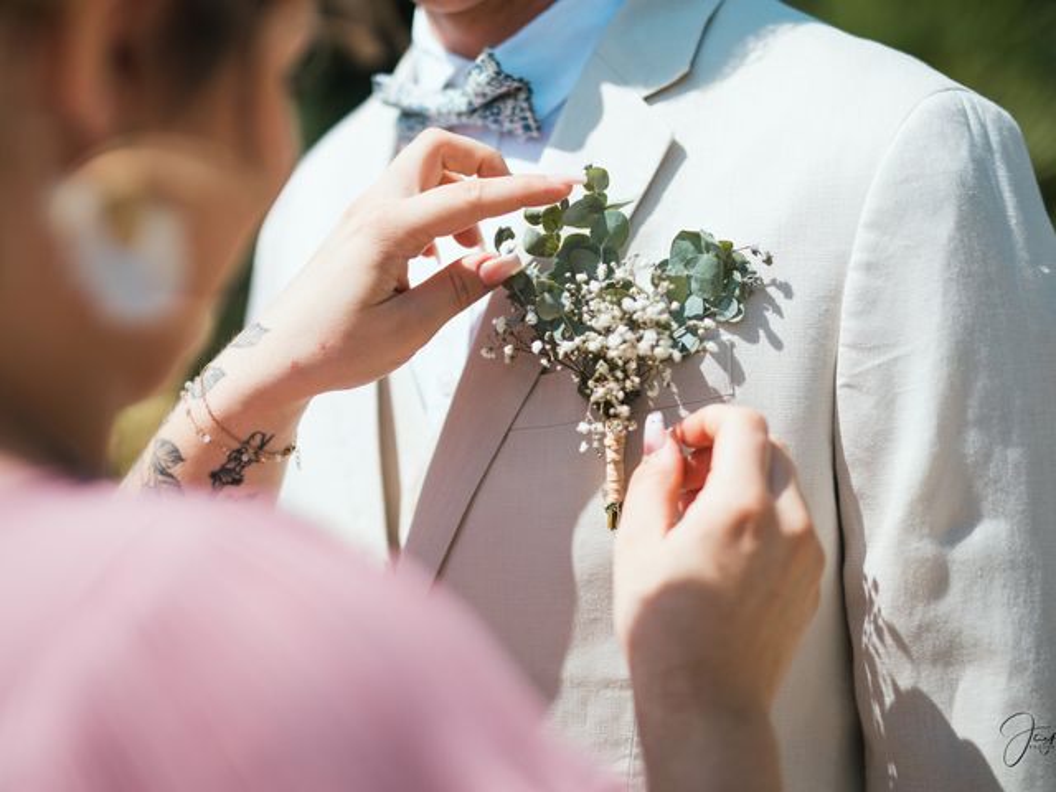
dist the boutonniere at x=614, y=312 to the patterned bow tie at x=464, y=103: 214mm
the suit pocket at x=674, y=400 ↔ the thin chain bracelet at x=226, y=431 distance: 229mm
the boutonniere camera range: 978mm
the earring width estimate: 41mm
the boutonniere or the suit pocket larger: the boutonniere
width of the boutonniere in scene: 122mm
